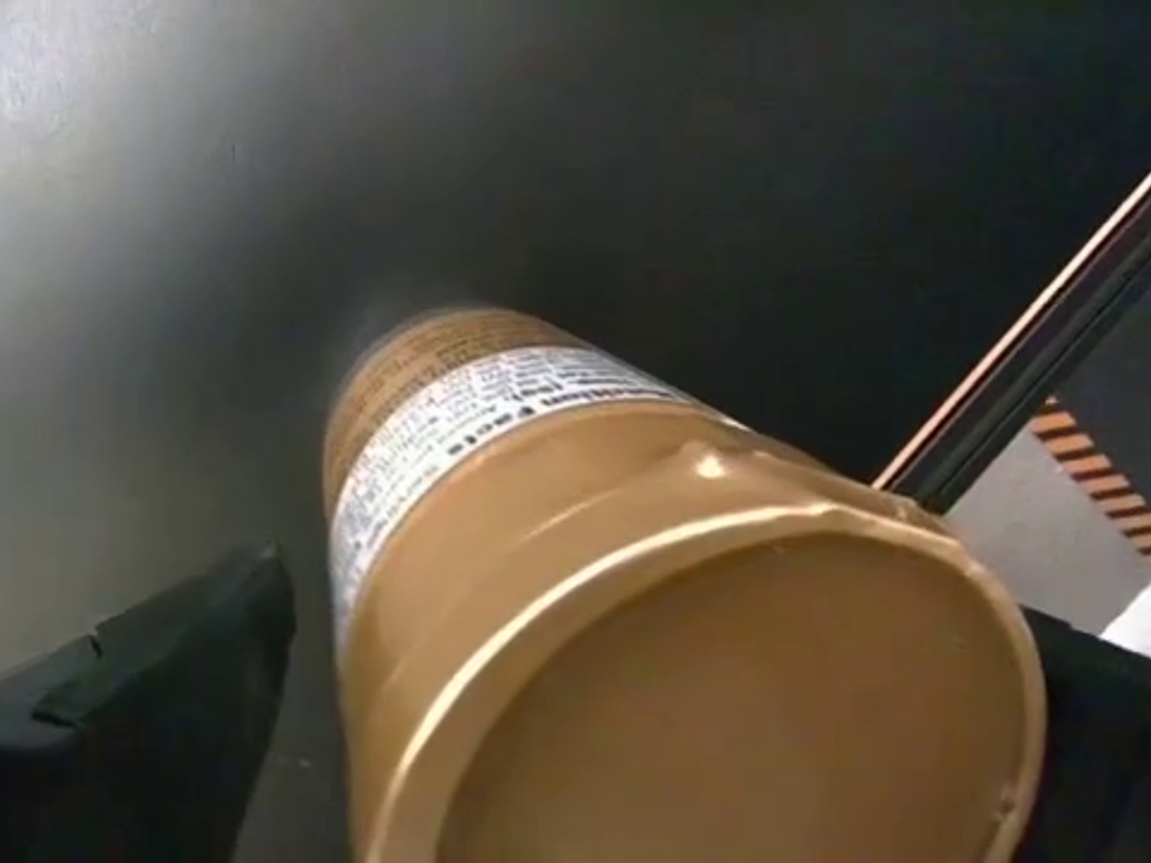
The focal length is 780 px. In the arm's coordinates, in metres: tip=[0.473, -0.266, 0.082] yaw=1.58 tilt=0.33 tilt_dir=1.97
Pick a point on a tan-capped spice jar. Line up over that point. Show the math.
Tan-capped spice jar: pixel (665, 598)
Going straight down, the gripper lands at: (549, 574)
Error right in the picture ~ -0.011 m, after correcting for the viewing angle (in raw pixels, the point is right of the landing spot)
Error up in the picture ~ 0.019 m, after correcting for the viewing angle (in raw pixels, the point is below the landing spot)
Picture right, in the arm's axes = (cos(yaw), sin(yaw)) = (cos(1.58), sin(1.58)) = (-0.009, 1.000)
Picture up, in the arm's axes = (-sin(yaw), cos(yaw)) = (-1.000, -0.009)
Move = error right * picture right + error up * picture up = -0.011 * (-0.009, 1.000) + 0.019 * (-1.000, -0.009) = (-0.019, -0.011) m
New position = tip + move = (0.473, -0.266) + (-0.019, -0.011) = (0.454, -0.277) m
Length of the move = sqrt((-0.019)**2 + (-0.011)**2) = 0.022 m
Lined up before moving (within 0.02 m)? 0.022 >= 0.02, so no
